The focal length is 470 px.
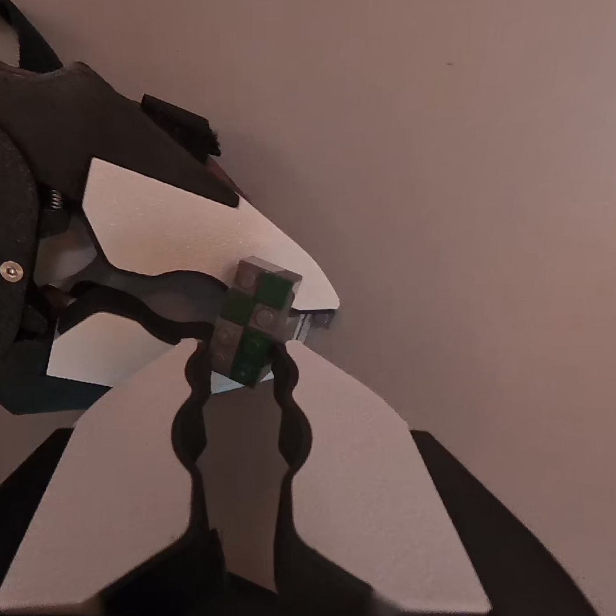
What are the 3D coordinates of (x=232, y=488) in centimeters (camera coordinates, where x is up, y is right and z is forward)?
(-9.1, -3.8, 21.9)

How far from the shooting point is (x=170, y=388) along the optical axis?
101 mm

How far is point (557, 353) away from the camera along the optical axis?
7.02 inches

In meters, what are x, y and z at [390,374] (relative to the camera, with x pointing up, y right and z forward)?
(-0.029, 0.031, 0.193)

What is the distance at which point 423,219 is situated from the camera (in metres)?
0.181

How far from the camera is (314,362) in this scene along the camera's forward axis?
0.116m

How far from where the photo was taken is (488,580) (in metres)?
0.065

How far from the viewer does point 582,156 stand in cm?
16.8

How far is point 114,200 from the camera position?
0.404ft

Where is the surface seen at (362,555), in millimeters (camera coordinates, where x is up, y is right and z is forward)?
(-37, 8, 66)

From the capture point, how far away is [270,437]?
0.209m

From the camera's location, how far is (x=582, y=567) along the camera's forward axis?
0.188 meters
